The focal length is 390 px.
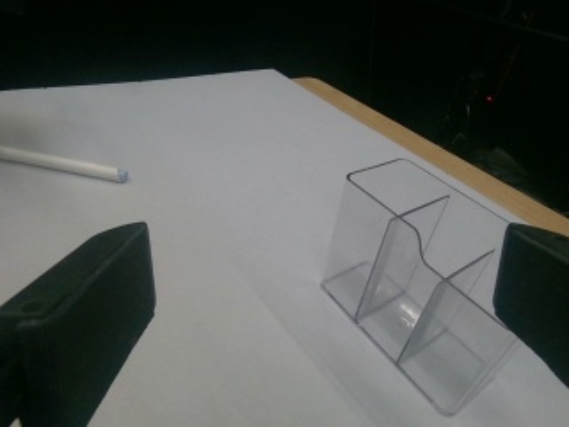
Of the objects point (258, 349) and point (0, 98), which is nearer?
point (258, 349)

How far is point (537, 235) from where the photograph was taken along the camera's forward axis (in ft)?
0.277

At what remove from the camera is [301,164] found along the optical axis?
0.455 m

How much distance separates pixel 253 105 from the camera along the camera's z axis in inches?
22.85

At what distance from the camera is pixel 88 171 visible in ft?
1.225

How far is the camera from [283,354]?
251 millimetres

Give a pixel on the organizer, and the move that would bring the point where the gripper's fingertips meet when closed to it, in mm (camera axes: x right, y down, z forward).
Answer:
(422, 285), offset (68, 31, 101)

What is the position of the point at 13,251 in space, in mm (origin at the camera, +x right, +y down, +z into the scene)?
(-206, 29, 289)

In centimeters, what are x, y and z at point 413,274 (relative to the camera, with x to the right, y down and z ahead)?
(7.3, 3.5, 21.7)

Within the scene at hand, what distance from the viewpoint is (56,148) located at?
16.17 inches

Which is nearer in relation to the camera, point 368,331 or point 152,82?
point 368,331

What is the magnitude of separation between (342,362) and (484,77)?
6.646 ft

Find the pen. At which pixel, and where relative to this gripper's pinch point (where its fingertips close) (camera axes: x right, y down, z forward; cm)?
(52,162), offset (-23.5, -5.8, 26.1)

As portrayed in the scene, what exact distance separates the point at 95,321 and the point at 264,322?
8.34 inches

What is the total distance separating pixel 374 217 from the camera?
233mm

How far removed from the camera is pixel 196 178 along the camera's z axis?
40.2 cm

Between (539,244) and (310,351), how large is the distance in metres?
0.198

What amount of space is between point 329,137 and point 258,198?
183 millimetres
